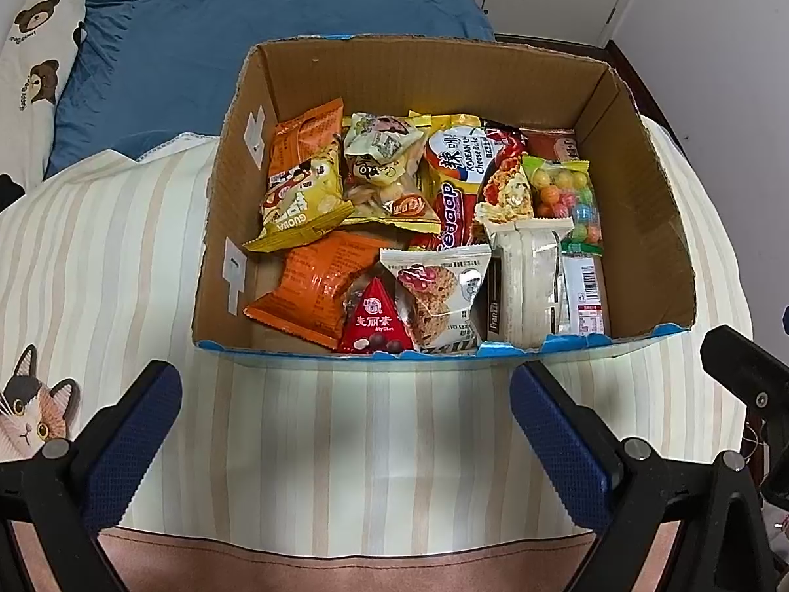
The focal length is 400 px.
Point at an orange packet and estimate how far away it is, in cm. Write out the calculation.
Position in the image: (317, 285)
Edges: (287, 333), (339, 231)
Span in the image = √((339 − 287)² + (333 − 231)²) = 114 px
Physical span ≈ 8.8 cm
Depth = focal length × physical span / span in the image = 400 × 8.8 / 114 = 30.9 cm
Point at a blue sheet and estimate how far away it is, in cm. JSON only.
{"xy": [222, 16], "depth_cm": 102.4}
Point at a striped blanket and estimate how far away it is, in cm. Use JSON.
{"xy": [91, 245], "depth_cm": 34.0}
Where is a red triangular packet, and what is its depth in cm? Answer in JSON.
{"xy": [373, 321], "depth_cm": 27.3}
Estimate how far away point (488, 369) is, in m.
0.298
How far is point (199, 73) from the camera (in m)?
0.927
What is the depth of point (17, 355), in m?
0.295
